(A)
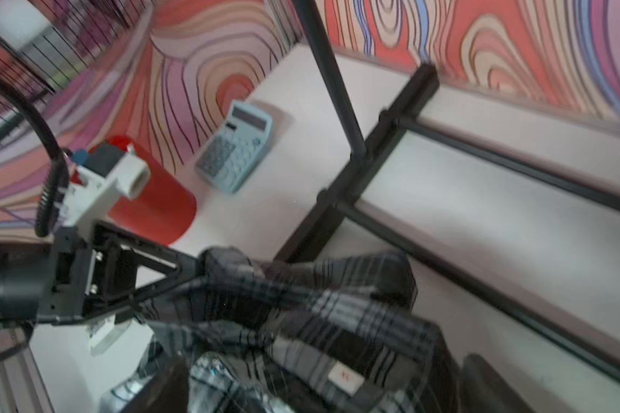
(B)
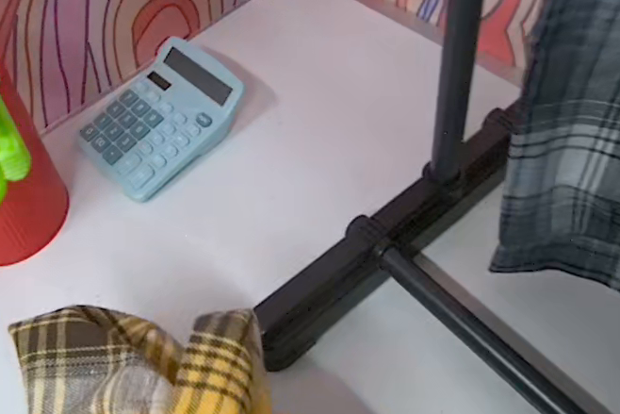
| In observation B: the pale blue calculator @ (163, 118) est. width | 15.0 cm |
